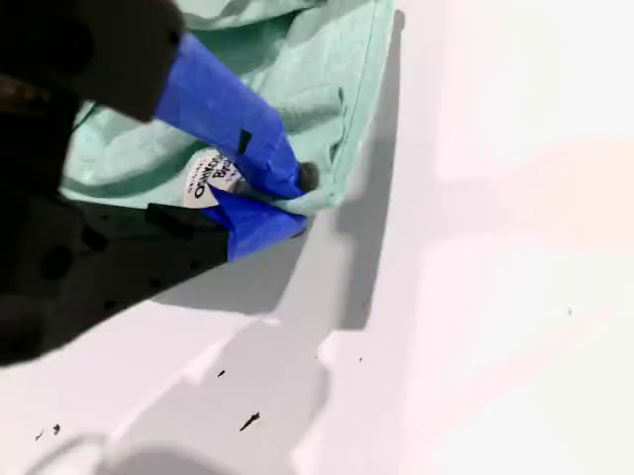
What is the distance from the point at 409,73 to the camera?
0.556ft

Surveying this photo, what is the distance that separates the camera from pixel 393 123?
16.3 cm

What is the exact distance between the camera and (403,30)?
0.178 m

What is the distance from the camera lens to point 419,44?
174 millimetres

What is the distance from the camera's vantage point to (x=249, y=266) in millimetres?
156

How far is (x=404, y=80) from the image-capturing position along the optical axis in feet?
0.554
